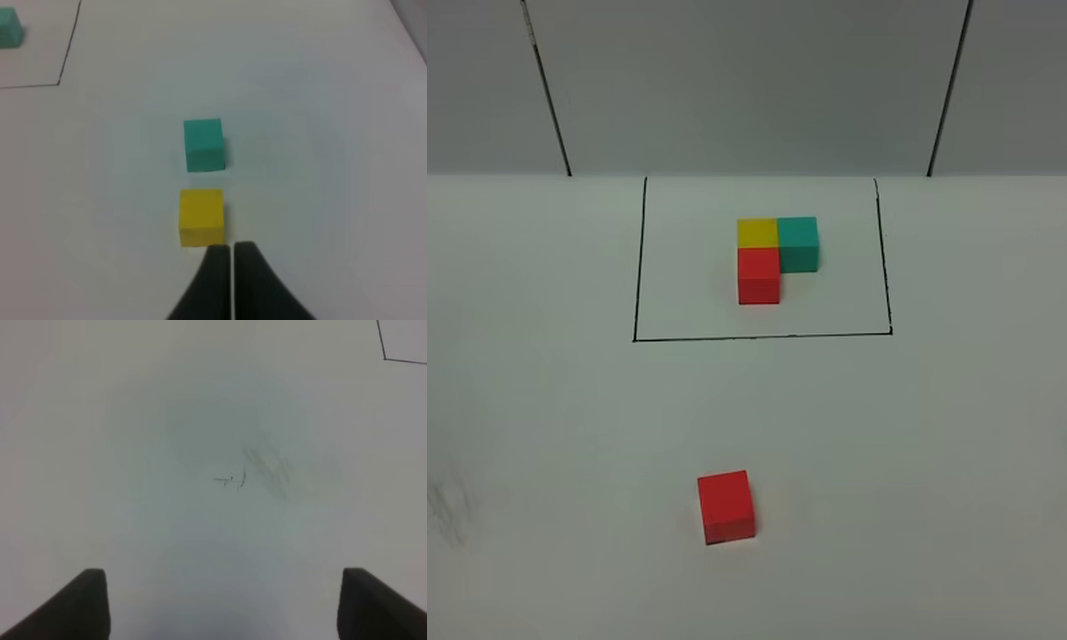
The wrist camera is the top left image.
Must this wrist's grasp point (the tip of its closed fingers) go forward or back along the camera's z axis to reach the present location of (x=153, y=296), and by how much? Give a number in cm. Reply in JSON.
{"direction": "forward", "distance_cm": 23.8}

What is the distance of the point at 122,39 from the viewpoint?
1.919 ft

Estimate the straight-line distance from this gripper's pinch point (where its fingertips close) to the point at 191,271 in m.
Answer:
0.263

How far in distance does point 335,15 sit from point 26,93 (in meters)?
0.458

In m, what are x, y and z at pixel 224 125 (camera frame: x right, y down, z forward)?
(0.011, -0.042, 0.485)

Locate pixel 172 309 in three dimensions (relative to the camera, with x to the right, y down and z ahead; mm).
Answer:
(-36, 127, 351)

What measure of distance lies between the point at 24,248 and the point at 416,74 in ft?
1.679

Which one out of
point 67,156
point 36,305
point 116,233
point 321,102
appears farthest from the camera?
point 321,102

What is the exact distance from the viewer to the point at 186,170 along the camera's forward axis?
44.2 centimetres

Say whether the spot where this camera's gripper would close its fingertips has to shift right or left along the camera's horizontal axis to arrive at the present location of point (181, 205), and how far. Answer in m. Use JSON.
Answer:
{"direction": "left", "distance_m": 0.033}

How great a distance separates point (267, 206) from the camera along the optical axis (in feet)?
1.362

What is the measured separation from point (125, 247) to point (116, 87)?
0.227 meters

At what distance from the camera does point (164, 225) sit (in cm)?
40.1

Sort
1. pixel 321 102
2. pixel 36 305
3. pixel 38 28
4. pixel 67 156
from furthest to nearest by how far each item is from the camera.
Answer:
1. pixel 38 28
2. pixel 321 102
3. pixel 67 156
4. pixel 36 305

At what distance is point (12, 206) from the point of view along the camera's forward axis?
41.1 cm

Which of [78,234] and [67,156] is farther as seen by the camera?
[67,156]

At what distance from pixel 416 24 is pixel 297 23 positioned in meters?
0.165

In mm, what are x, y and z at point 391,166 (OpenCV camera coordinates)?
(193, 6, 449)

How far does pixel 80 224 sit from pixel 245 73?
287 millimetres

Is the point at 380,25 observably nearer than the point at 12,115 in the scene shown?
No

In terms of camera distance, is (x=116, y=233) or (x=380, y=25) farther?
(x=380, y=25)

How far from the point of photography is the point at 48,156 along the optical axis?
0.451m

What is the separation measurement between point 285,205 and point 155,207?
133mm

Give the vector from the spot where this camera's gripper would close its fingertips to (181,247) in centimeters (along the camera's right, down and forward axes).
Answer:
(-3.5, 5.3, 26.6)

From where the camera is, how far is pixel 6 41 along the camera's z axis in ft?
1.842

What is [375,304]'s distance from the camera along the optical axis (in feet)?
1.168

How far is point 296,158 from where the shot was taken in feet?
1.491
